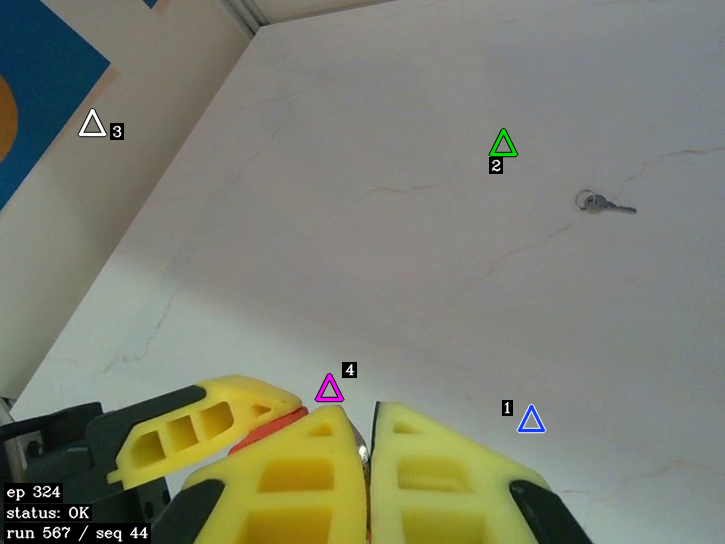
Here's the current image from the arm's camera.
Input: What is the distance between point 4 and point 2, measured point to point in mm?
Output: ~262 mm.
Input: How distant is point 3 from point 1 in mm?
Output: ~684 mm.
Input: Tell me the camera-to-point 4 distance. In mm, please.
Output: ~367 mm.
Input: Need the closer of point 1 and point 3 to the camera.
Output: Point 1.
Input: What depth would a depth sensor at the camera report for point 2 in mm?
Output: ~396 mm.
